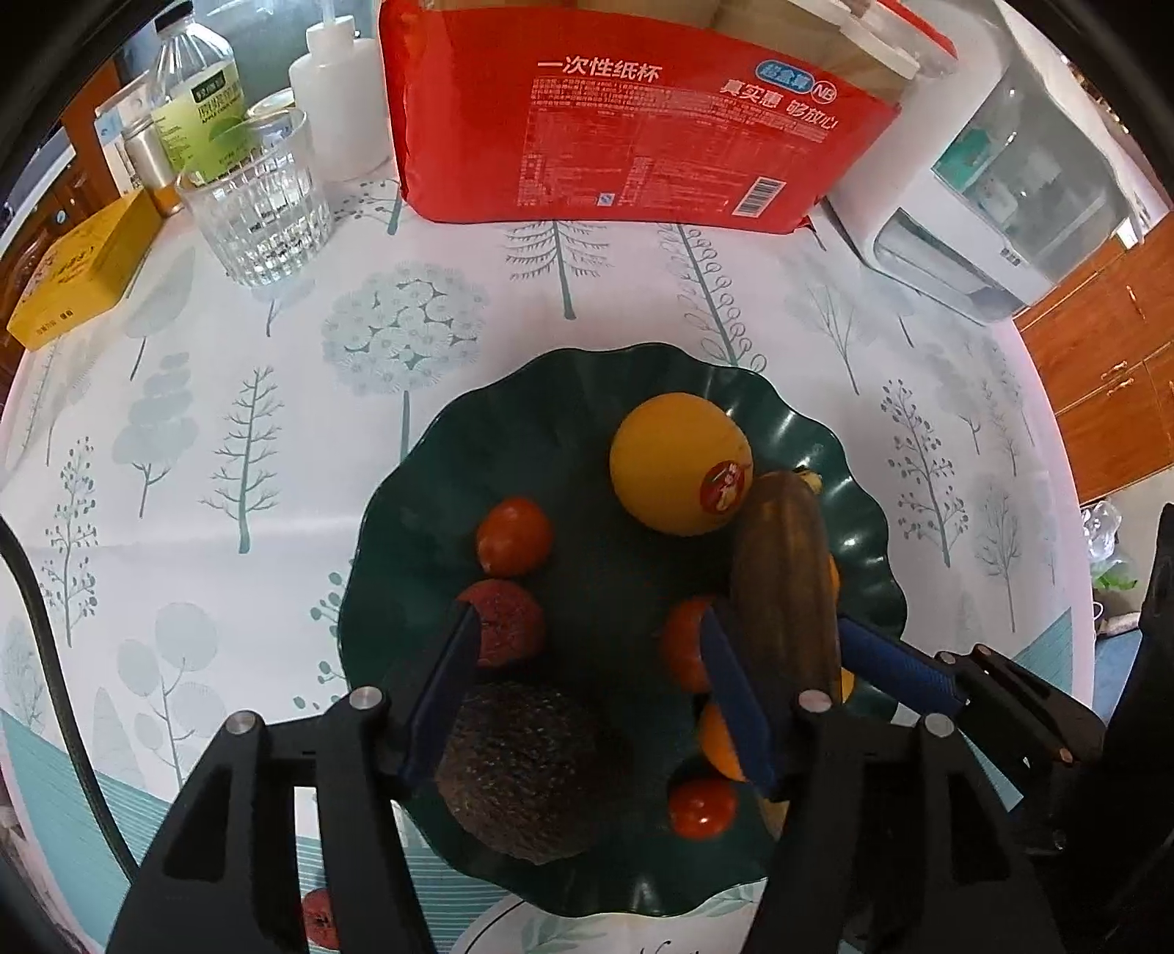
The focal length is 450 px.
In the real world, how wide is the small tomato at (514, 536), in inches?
It measures about 1.2 in.
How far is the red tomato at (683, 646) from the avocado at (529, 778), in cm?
That's roughly 7.5 cm.
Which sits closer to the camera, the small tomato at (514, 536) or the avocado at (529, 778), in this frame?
The avocado is in front.
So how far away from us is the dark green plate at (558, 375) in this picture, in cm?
Maybe 18.2 cm.
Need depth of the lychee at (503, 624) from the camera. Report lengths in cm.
I'd say 14.5 cm.
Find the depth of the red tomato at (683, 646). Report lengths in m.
About 0.155 m.
